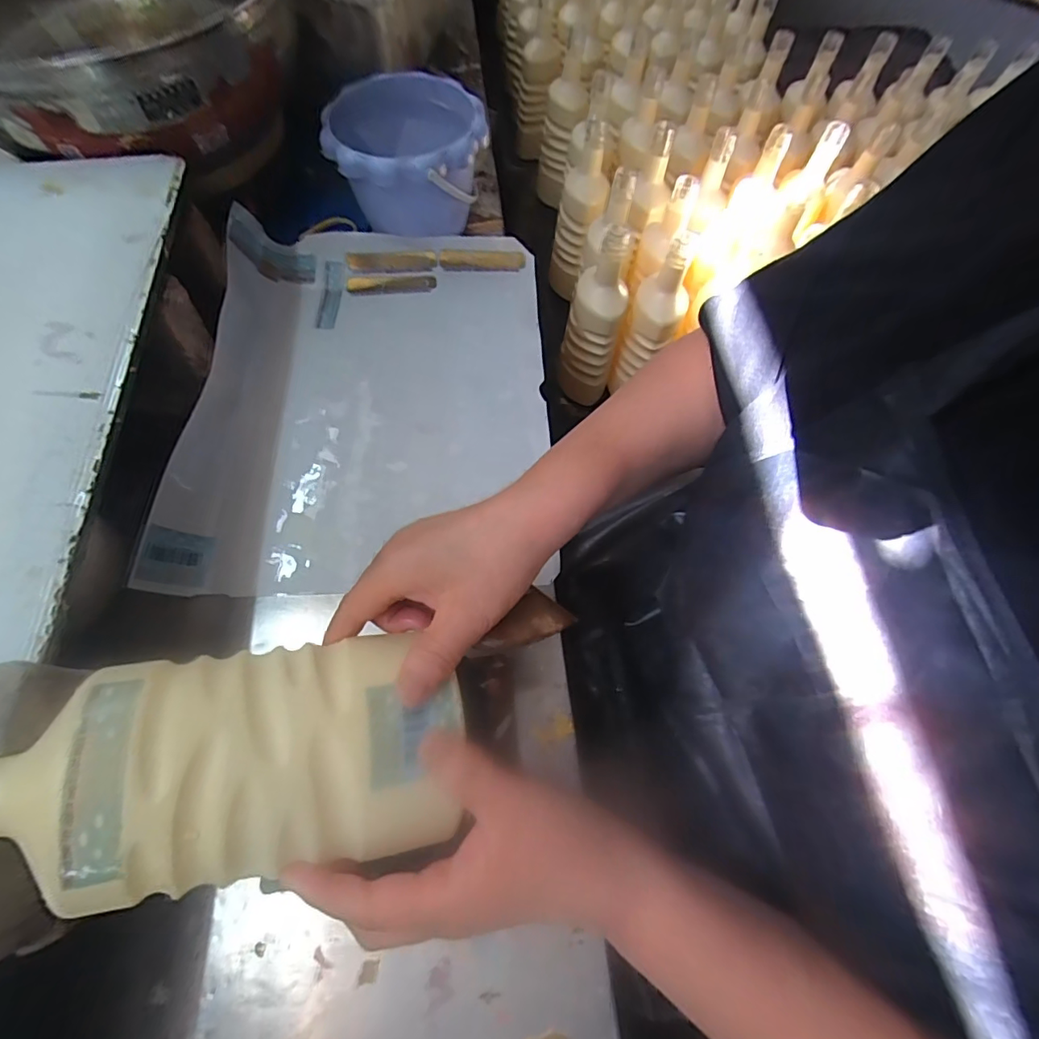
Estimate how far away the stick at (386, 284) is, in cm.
54.9
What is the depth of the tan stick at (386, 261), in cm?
53.0
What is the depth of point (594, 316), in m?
0.644
